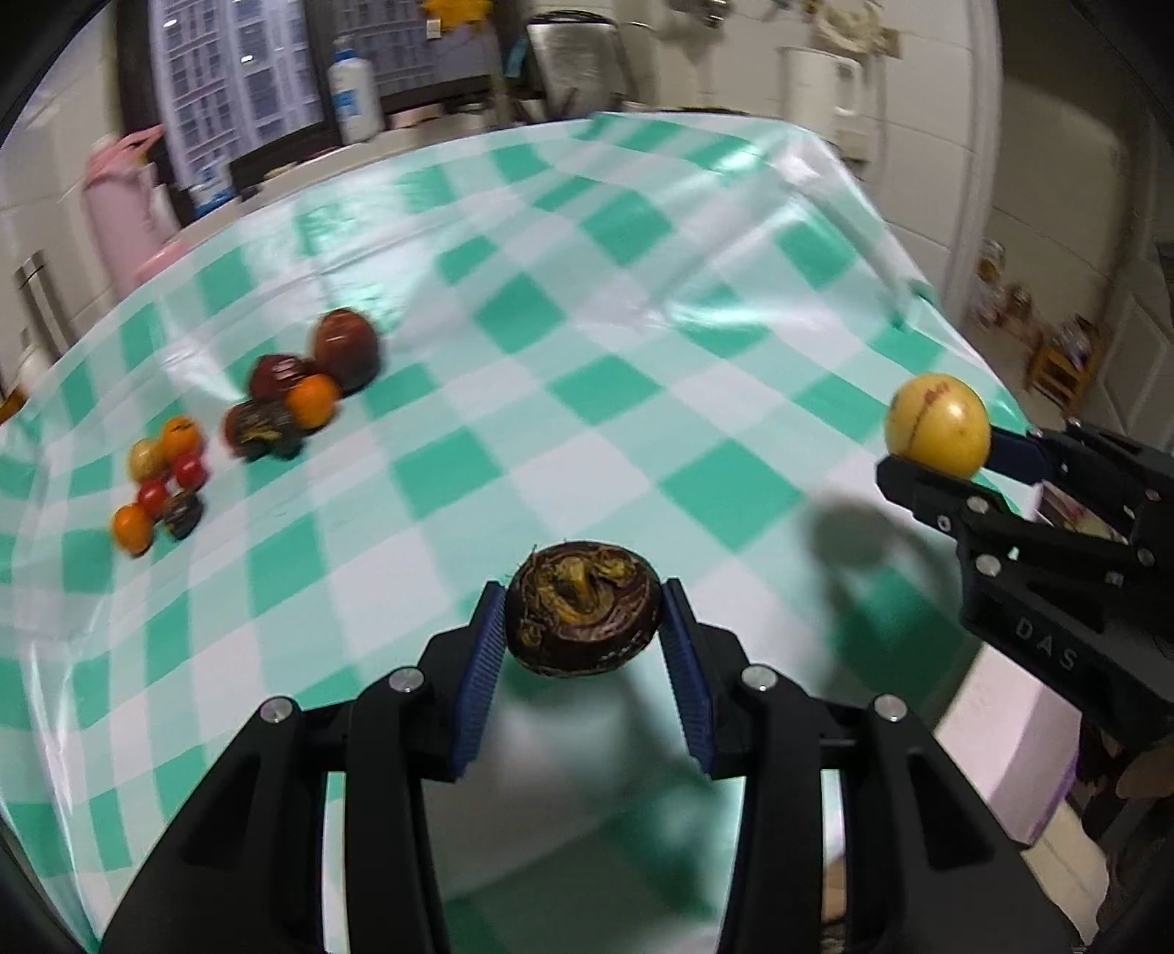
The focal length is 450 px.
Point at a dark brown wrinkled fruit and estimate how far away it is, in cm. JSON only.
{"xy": [580, 604], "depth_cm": 10.7}
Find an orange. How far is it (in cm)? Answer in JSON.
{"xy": [312, 398], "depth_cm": 28.3}
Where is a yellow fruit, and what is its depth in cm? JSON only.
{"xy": [935, 422], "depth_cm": 11.7}
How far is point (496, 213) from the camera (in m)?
0.400
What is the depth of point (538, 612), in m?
0.108
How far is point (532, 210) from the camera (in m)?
0.381
